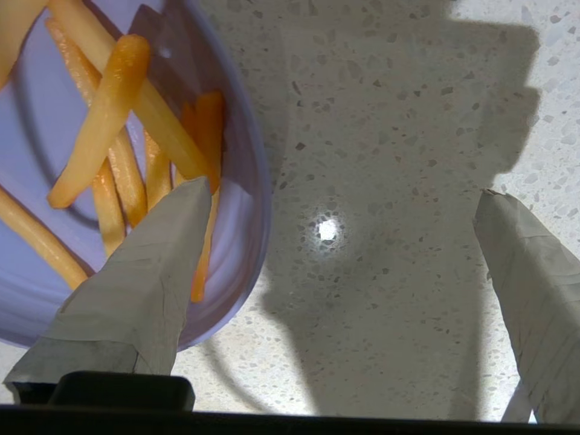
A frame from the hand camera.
Which object lies further away from the lens, the point at (421, 249) or the point at (472, 367)?
The point at (472, 367)
Distance of the point at (22, 147) from the lens?
16.2 centimetres
in the picture how much farther away the point at (101, 41) is than the point at (545, 352)
4.3 centimetres
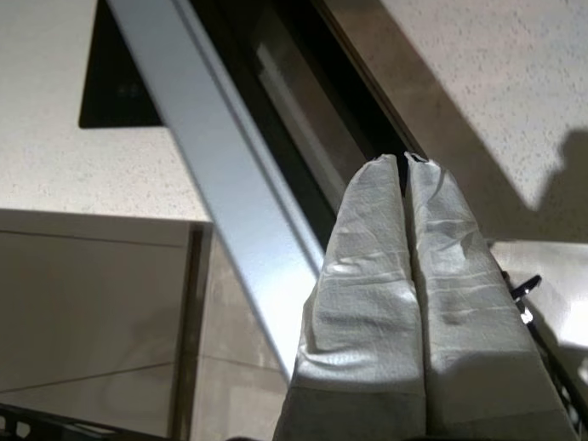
Which object lies further away from the lens, the point at (142, 400) or the point at (155, 187)?
The point at (142, 400)
Distance of the point at (174, 243) from the lens?
156.4 centimetres
in the picture how much farther away the point at (177, 294) is than the point at (541, 157)
119.0 centimetres
